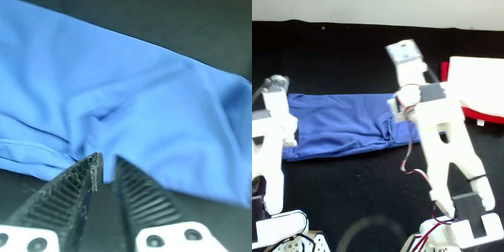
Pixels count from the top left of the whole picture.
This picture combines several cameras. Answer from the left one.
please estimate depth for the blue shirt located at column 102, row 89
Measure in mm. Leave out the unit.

217

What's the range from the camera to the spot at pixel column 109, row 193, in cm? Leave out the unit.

22.7

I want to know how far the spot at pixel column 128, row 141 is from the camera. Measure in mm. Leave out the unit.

221

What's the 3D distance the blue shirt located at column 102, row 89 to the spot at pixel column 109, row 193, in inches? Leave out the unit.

3.9

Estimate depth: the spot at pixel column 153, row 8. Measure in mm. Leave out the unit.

216

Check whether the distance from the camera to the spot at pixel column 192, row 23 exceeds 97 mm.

Yes

